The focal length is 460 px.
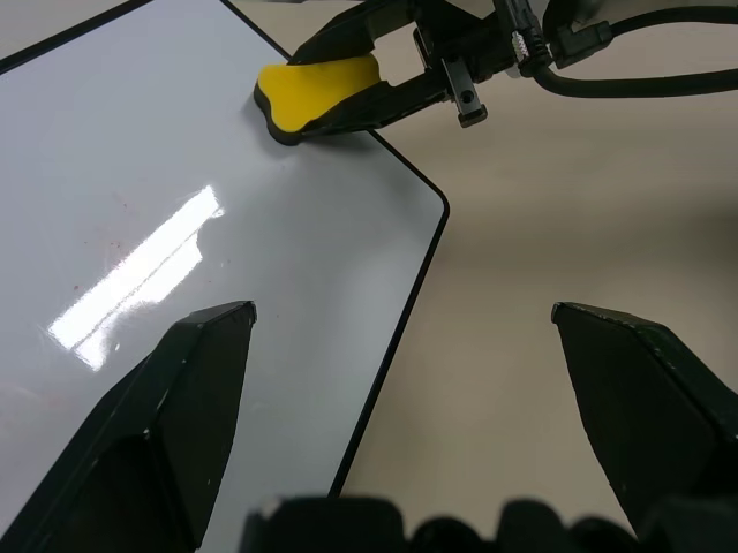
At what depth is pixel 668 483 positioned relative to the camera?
6.7cm

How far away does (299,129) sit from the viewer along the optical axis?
0.648 feet

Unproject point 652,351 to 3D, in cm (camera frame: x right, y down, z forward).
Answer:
(4.4, 1.2, 7.1)

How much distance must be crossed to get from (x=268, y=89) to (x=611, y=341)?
0.556ft

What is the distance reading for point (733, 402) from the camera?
0.202ft

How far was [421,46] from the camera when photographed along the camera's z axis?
0.20 meters

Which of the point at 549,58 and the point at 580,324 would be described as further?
the point at 549,58

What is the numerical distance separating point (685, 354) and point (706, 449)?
15 mm

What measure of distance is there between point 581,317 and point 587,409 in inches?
0.73

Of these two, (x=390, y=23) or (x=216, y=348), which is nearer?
(x=216, y=348)

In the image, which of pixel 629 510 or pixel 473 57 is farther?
pixel 473 57

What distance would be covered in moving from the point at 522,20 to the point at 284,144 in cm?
11.0

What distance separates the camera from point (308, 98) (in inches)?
7.88

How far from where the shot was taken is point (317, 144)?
0.22 m

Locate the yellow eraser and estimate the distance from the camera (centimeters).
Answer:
(313,93), 20.1 centimeters

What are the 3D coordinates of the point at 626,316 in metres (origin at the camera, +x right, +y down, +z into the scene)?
(0.049, 0.007, 0.085)

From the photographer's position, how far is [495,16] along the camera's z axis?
179 mm

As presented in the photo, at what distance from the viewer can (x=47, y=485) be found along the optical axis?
0.179 feet
